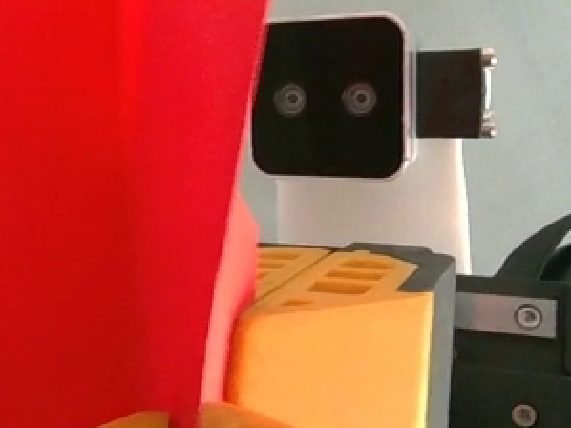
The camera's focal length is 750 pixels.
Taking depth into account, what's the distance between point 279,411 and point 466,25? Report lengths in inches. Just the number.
27.3

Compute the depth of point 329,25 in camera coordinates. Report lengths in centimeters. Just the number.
19.3

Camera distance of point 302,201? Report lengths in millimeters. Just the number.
220

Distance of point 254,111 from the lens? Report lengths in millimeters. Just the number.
205

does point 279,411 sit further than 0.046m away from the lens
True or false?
true

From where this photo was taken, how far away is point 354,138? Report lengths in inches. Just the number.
7.9

